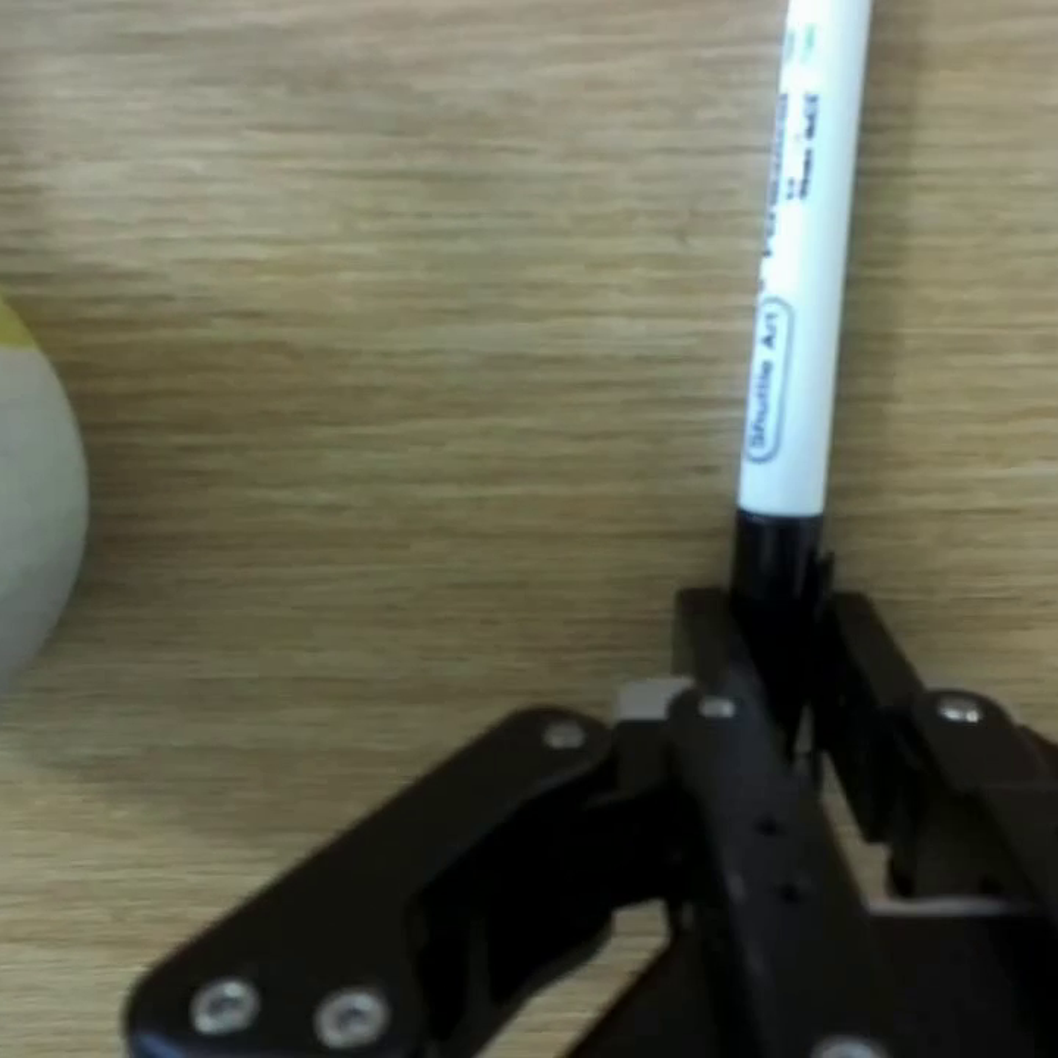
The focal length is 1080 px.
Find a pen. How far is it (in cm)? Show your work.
Location: (781, 570)
Endpoints: (757, 303), (840, 310)
Size in the image = sqrt((840 - 757)**2 + (310 - 303)**2) = 83 px
True size ~ 1.1 cm
Depth = focal length * true size / size in the image = 1080 * 1.1 / 83 = 14.3 cm
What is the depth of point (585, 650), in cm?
16.7
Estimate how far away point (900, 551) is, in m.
0.165
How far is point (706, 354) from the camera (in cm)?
15.8
